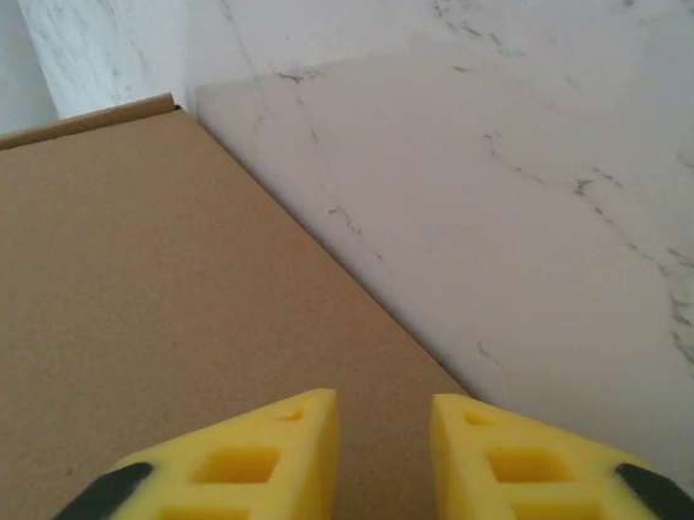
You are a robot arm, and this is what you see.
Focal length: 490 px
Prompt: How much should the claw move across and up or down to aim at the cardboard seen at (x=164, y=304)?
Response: 5.6 cm left; 0.2 cm up

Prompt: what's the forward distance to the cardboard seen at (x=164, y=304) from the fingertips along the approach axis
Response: approx. 3.4 cm

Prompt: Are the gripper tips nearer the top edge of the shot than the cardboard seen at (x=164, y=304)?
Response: no

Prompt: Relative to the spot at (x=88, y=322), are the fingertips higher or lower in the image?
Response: lower

